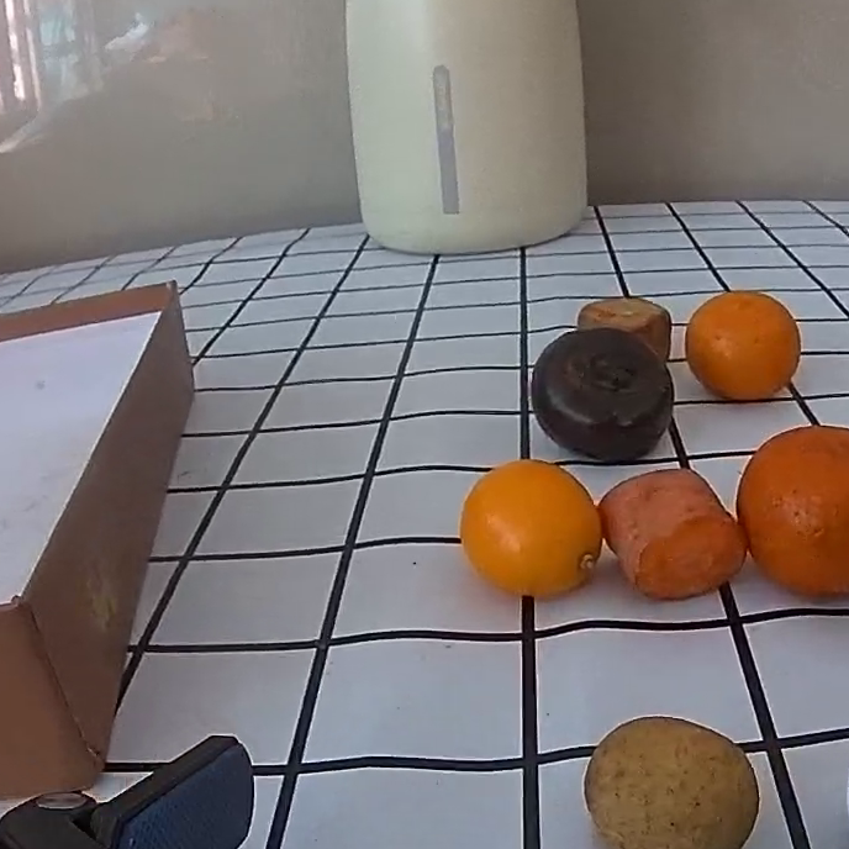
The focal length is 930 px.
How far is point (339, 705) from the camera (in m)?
0.189
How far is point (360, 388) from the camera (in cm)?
33.8
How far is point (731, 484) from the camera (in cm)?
26.3
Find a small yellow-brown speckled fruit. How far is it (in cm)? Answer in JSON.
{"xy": [674, 794], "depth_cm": 13.7}
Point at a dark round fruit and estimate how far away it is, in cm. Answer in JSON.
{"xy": [605, 399], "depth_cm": 26.7}
